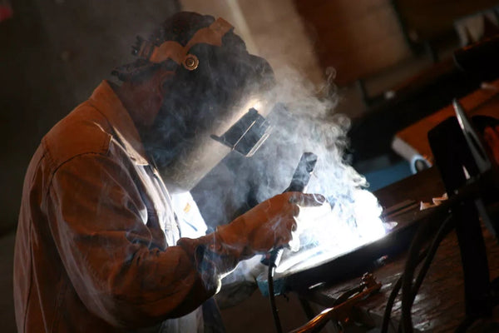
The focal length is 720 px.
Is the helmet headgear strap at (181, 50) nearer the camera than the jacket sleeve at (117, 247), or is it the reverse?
the jacket sleeve
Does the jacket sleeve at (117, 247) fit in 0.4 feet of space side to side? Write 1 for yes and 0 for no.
0
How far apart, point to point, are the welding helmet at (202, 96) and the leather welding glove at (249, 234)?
approx. 1 foot
